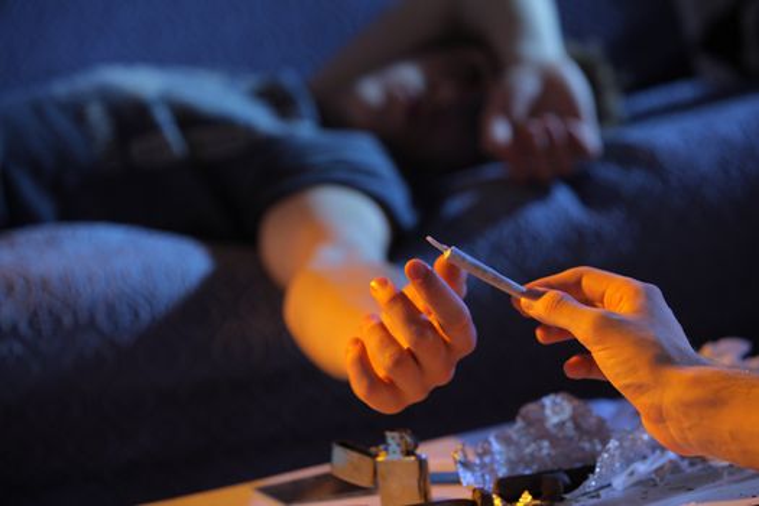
estimated depth of the white cigarette paper:
87.2 cm
the point at (321, 331) camera distance:
116.1 cm
est. distance the point at (655, 323) to the white cigarette paper located at (482, 271):
10.2 cm
3D distance between the point at (693, 418) and the point at (321, 331):
39.3 cm
the point at (363, 383) depth:
94.7 cm
the point at (693, 418) distance to camera:
83.5 cm
the point at (655, 323) distance to camera:
85.5 cm
